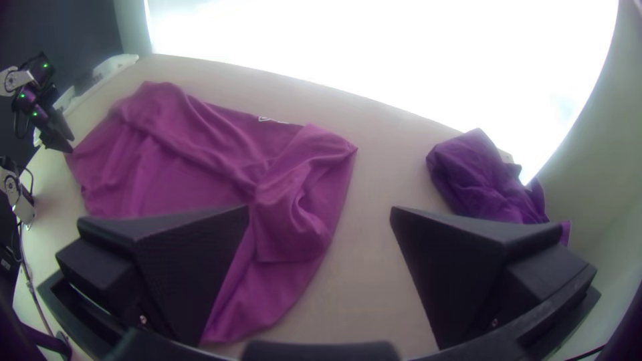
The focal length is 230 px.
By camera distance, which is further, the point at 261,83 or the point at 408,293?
the point at 261,83

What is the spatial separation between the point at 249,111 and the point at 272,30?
40.3 cm

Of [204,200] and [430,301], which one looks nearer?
[430,301]

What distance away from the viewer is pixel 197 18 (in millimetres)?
716

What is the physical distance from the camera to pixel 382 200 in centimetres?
30.7

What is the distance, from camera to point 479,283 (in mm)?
44

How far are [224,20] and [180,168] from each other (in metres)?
0.657

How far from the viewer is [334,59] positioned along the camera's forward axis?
2.147 feet

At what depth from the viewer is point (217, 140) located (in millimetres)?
344

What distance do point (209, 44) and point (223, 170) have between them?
75.6 centimetres

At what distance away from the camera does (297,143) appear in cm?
31.8

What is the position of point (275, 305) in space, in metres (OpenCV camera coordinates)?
(-0.048, 0.157, 0.195)

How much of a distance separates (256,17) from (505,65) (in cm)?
77.2

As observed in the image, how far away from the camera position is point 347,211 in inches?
11.41

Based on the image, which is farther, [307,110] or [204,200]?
[307,110]

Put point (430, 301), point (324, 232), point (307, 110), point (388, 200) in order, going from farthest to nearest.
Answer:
point (307, 110)
point (388, 200)
point (324, 232)
point (430, 301)

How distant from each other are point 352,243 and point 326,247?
0.033 meters

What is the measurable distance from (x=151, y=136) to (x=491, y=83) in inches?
32.20

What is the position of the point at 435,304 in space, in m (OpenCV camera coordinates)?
(0.042, 0.056, 0.063)

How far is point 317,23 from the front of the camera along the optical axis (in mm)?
593

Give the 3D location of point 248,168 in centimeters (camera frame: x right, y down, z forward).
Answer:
(-9.8, 2.1, 29.7)

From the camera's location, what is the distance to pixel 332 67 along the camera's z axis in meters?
0.677

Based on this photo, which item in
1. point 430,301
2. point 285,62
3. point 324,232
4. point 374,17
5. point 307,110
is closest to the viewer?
point 430,301
